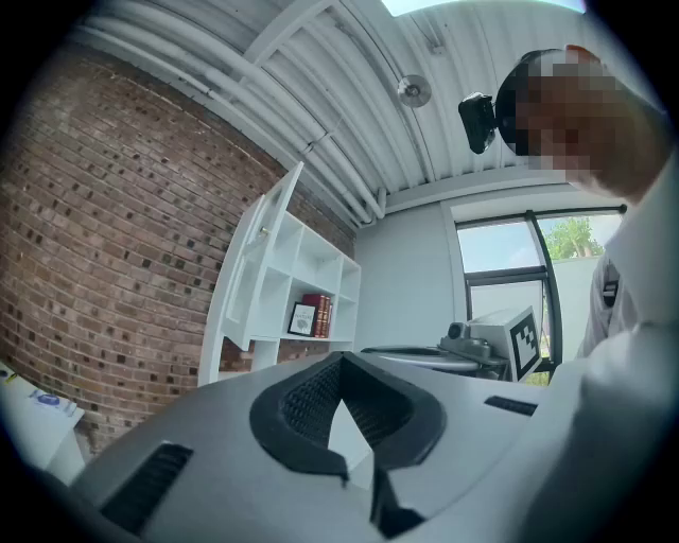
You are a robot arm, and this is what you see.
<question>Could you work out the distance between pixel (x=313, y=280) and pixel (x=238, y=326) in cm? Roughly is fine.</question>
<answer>89</answer>
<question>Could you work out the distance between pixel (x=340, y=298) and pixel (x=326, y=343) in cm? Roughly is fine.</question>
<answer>51</answer>
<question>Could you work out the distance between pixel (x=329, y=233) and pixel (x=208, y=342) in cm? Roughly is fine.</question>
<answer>133</answer>
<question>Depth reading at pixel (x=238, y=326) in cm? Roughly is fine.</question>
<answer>39</answer>
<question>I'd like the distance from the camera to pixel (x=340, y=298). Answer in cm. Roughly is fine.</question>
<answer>120</answer>
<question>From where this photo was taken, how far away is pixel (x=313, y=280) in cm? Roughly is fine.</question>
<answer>126</answer>
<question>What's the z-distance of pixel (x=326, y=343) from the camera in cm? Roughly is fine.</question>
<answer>140</answer>
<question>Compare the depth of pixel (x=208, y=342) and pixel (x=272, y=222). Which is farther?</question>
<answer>pixel (x=208, y=342)</answer>
